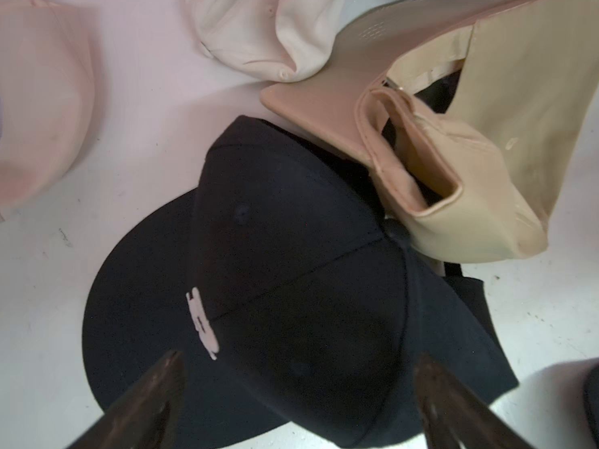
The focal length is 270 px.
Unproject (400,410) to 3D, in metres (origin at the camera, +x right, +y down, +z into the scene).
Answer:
(0.037, 0.065, 0.103)

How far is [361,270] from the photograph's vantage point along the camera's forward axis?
0.106 meters

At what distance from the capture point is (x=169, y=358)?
0.317 feet

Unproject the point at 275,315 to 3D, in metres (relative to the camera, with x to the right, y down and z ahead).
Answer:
(-0.009, 0.033, 0.107)

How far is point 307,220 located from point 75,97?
7.78 inches

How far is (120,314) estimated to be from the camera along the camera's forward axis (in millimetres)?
191

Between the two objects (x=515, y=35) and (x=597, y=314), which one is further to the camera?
(x=597, y=314)

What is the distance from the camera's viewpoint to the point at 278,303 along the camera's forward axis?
107mm

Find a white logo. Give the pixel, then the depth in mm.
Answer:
[203,325], 121 mm

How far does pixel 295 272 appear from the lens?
4.22 inches

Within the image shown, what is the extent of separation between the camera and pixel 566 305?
219 mm

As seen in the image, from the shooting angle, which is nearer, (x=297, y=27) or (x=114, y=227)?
(x=297, y=27)

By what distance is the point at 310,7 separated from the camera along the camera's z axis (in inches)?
6.52

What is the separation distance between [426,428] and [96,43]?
0.325 metres

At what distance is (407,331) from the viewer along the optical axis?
102 millimetres

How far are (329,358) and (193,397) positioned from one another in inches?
5.07

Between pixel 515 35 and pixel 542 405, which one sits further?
pixel 542 405

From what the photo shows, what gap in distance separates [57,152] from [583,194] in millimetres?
414
